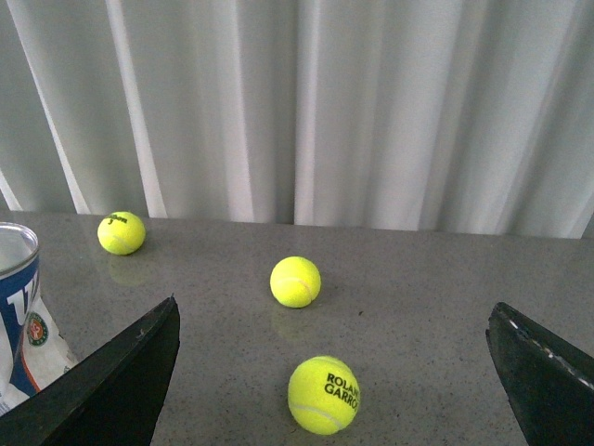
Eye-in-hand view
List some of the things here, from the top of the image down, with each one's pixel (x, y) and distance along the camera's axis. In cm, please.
1. yellow tennis ball: [121, 233]; 56.1 cm
2. yellow tennis ball: [295, 282]; 46.6 cm
3. yellow tennis ball: [324, 395]; 32.0 cm

